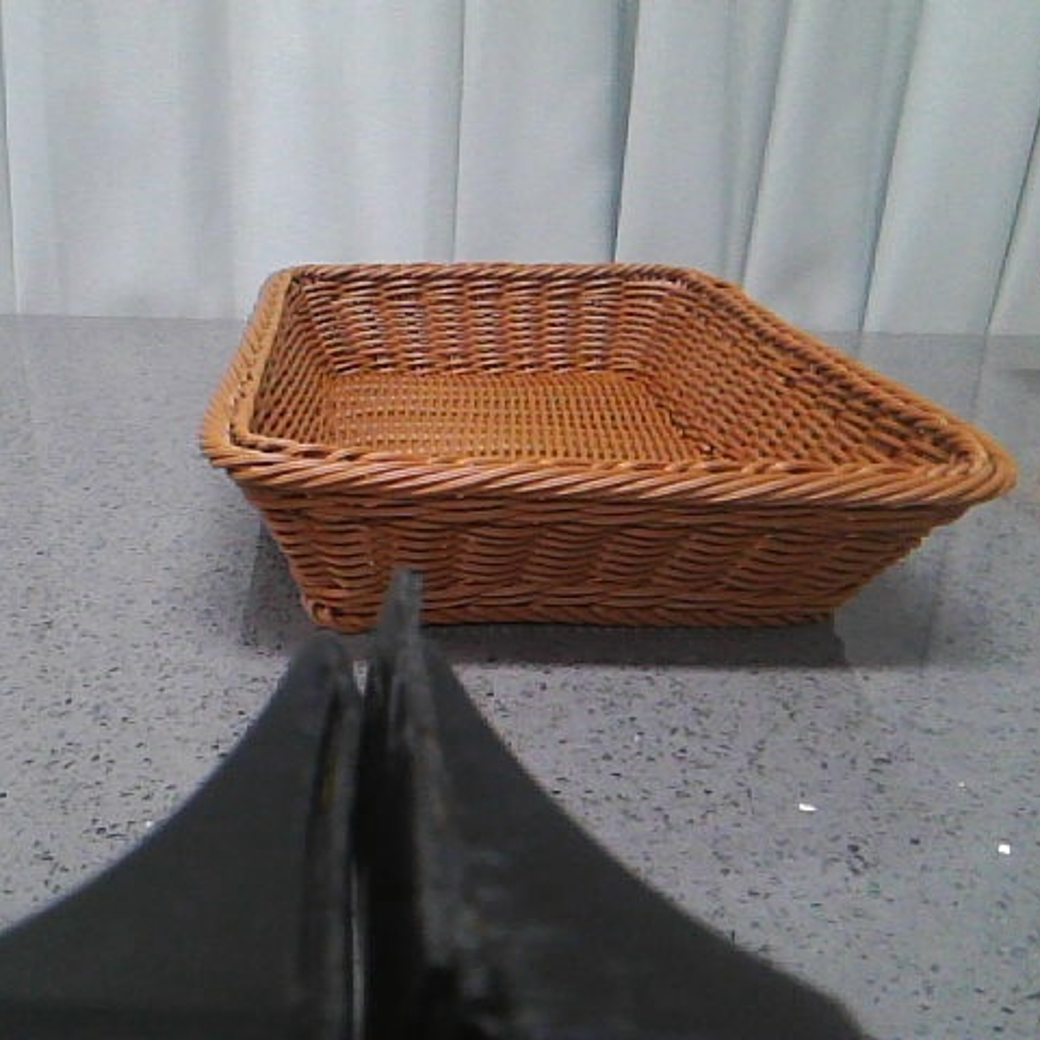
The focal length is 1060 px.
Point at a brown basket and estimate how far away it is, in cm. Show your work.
Position in the image: (594, 523)
Edge pixels: (202, 450), (991, 439)
Apparent size = √((991 - 202)² + (450 - 439)²) = 789 px
Actual size ≈ 23.8 cm
Distance from the camera = focal length · actual size / apparent size = 1060 · 23.8 / 789 = 32.0 cm
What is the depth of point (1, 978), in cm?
5.4
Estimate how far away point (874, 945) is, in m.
0.221
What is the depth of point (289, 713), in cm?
9.5
